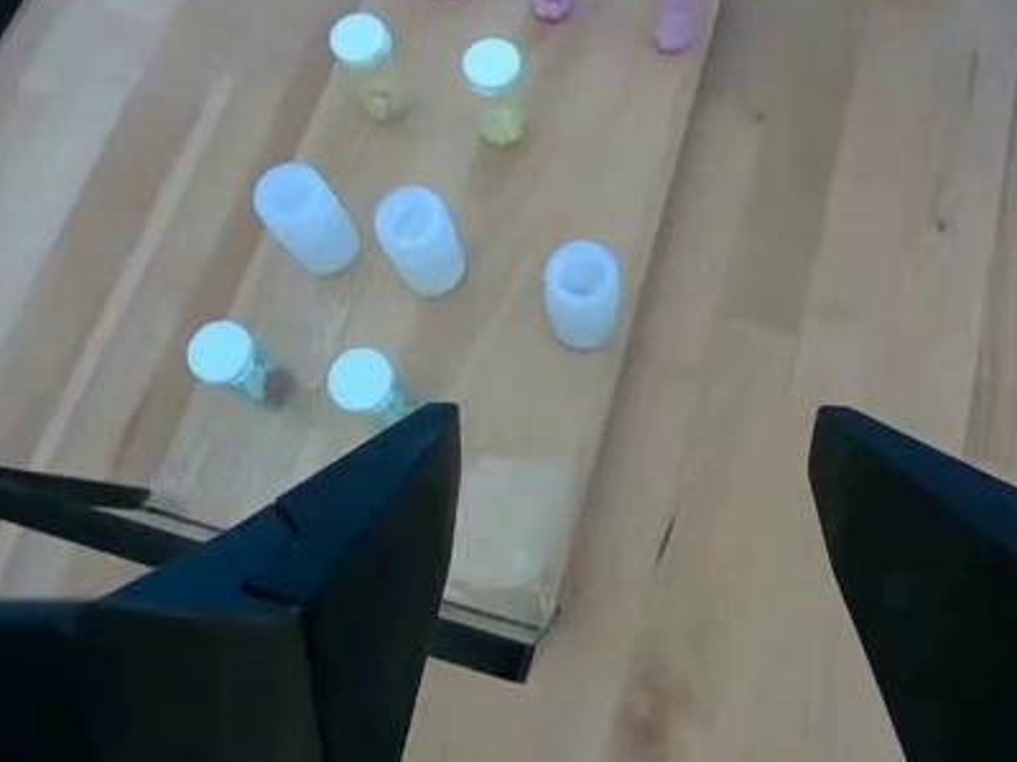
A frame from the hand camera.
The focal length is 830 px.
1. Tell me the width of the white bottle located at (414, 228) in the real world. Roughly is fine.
About 3 centimeters across.
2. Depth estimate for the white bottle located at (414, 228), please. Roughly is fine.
It's about 36 centimeters away.
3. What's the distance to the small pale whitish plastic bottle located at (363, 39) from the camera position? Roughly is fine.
I'd estimate 39 centimeters.
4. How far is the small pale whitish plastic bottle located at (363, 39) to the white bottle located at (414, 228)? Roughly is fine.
About 10 centimeters apart.
